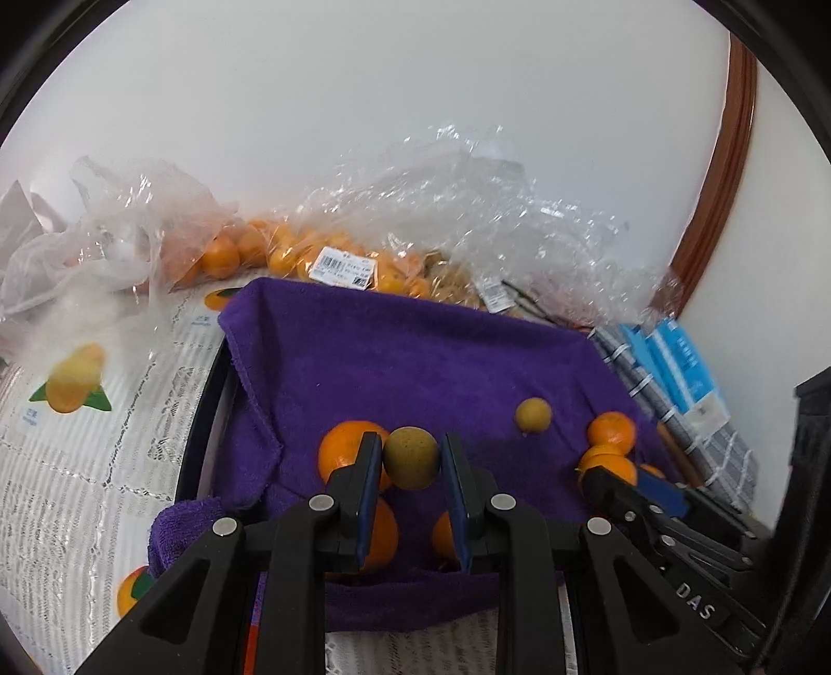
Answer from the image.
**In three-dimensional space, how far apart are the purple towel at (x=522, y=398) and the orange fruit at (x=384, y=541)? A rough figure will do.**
approximately 176 mm

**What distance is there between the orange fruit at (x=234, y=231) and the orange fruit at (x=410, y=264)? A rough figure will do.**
approximately 189 mm

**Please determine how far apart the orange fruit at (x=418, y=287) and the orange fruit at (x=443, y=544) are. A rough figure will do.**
approximately 233 mm

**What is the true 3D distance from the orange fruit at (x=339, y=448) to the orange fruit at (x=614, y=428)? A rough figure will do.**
approximately 206 mm

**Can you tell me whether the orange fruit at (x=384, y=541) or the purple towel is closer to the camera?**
the orange fruit

